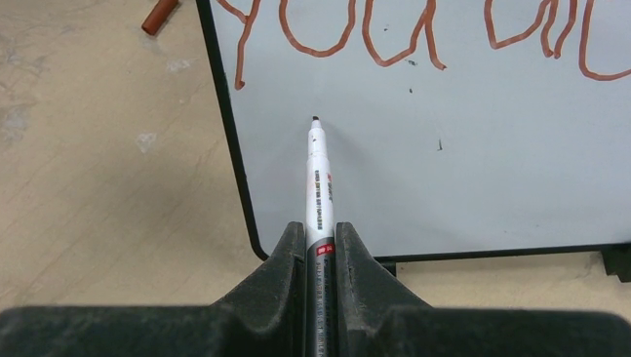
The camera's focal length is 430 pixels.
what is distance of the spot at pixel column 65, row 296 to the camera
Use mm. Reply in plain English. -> Along the camera's viewing axis, the spot at pixel column 65, row 296 is 291 mm out.
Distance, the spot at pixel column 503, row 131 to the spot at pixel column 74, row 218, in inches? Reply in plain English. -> The vector from the spot at pixel column 503, row 131 to the spot at pixel column 74, row 218 has a length of 11.5 in.
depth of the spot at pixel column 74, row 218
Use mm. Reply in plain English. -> Along the camera's viewing axis, the spot at pixel column 74, row 218 is 310 mm out.
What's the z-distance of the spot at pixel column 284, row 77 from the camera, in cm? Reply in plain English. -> The depth of the spot at pixel column 284, row 77 is 19.7 cm.
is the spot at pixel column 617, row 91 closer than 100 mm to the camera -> No
